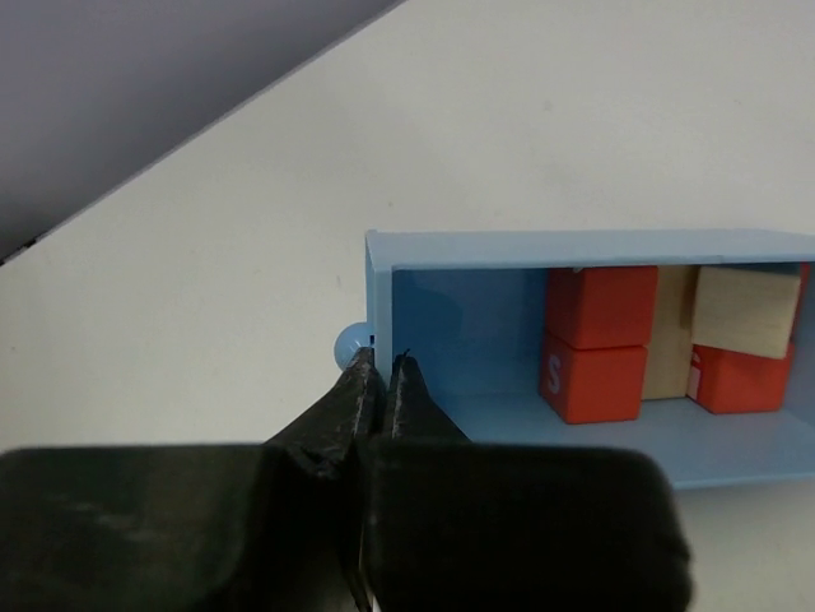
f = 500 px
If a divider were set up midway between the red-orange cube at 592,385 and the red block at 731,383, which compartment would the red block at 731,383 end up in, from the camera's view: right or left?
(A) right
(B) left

A

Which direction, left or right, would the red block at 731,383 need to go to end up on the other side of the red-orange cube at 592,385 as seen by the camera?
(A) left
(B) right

A

